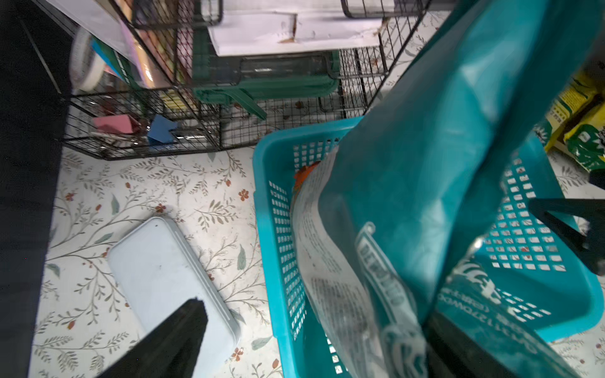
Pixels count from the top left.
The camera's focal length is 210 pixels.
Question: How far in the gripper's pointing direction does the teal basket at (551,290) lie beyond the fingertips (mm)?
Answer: about 116 millimeters

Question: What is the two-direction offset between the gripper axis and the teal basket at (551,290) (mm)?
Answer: right by 308 millimeters; down by 136 millimeters

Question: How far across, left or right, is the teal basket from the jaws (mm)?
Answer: right by 308 millimeters

